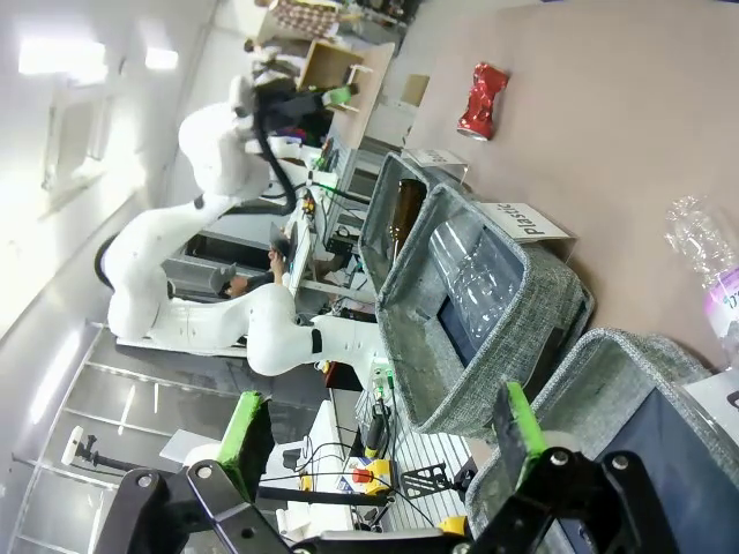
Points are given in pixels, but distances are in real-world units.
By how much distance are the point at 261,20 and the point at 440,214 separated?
16.704 feet

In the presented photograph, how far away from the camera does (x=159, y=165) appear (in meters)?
4.307

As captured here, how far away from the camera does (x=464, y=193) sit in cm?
54.6

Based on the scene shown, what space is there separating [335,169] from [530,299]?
2203mm

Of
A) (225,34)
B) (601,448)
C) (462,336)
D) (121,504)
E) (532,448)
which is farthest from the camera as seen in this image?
(225,34)

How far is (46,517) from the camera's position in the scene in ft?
6.567

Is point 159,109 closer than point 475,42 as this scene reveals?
No

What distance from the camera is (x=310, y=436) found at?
1.275m

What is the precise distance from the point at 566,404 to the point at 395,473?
727mm

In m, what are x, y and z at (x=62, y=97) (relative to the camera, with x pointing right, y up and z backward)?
(-2.059, 1.260, -2.069)

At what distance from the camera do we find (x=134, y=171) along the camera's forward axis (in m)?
3.641

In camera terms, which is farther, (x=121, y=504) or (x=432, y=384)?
(x=432, y=384)

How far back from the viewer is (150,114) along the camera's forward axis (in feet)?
11.977

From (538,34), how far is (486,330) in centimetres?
45.2

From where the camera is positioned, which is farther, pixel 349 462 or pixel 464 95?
pixel 349 462

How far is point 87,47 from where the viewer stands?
6.880 feet

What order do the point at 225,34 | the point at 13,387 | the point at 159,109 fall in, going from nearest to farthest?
the point at 13,387, the point at 159,109, the point at 225,34

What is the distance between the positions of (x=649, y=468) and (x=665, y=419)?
0.135ft

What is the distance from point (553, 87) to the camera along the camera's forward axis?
0.478m

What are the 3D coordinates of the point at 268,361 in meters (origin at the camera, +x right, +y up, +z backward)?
(-0.240, -0.181, -0.962)

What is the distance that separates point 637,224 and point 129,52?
3891 millimetres

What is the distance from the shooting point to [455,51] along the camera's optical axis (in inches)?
31.60

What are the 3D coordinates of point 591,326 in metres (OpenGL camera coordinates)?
(0.216, -0.040, -0.368)
